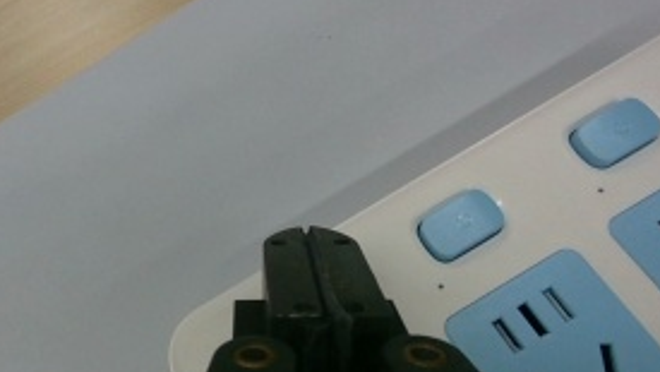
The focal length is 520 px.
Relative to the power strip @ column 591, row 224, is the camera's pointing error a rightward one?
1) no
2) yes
1
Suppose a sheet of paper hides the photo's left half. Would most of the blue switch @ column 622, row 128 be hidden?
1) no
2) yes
1
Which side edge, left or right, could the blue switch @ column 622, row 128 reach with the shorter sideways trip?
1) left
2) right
2
